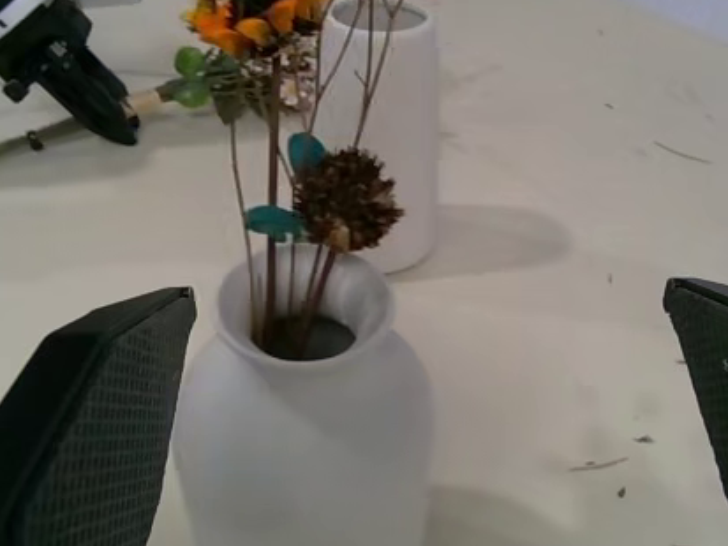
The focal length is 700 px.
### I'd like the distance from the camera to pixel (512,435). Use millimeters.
around 299 millimeters

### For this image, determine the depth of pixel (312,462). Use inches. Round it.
around 7 inches

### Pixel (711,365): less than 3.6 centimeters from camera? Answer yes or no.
no

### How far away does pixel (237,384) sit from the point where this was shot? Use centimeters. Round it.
around 18 centimeters

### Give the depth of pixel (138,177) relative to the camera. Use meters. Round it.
around 0.44 meters

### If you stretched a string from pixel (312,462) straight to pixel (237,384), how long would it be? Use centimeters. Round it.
around 3 centimeters

